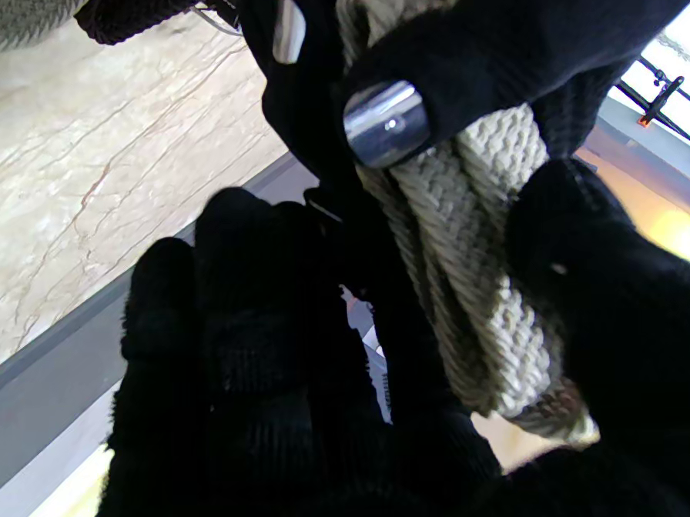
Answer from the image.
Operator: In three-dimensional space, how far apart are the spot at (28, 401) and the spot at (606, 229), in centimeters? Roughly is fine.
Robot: 44 cm
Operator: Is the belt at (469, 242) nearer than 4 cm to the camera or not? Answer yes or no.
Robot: no
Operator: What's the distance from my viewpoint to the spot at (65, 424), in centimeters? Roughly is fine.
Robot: 35 cm
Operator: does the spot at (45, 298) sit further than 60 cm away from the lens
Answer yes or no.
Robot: no
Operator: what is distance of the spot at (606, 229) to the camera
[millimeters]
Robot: 73 mm
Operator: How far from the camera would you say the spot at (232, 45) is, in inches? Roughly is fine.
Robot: 13 in
